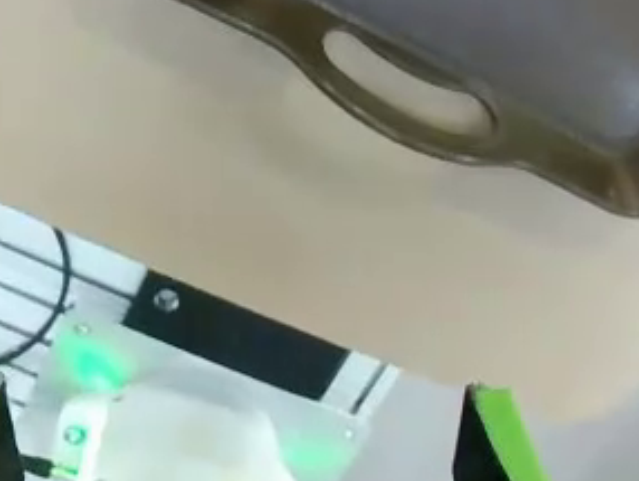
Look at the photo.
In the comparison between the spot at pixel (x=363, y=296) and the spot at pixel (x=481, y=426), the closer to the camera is the spot at pixel (x=481, y=426).
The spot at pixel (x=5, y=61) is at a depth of 32.6cm.
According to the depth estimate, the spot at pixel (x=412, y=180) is 37.0cm from the camera.
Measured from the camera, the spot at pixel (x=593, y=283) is 40.5cm away.
